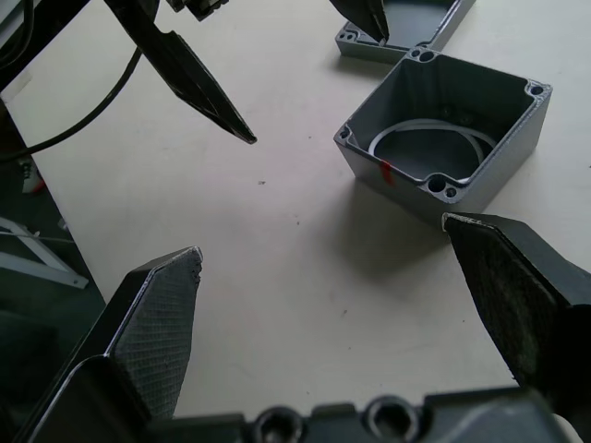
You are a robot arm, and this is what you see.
So how far is the lid near <417, 36> from the spot at <168, 341>? Round it. -> 10 in
Length of the straight line joining the spot at <320, 202> and the spot at <469, 185>? Round it. -> 4 in
Any idea how far the spot at <460, 50> is from the spot at <385, 317>? Round it. -> 7 in
17 in — is the lid near <417, 36> closer than that to the camera? Answer yes or no. -> Yes
Seen from the camera, which is farther off, the spot at <168, 341> or the spot at <320, 202>? -> The spot at <320, 202>
